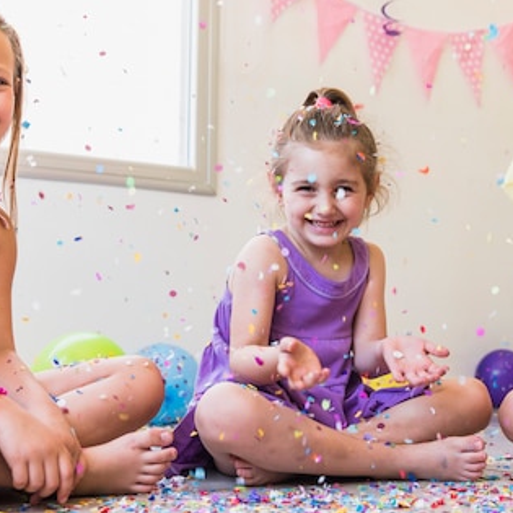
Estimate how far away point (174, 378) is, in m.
2.209
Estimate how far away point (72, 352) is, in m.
2.105
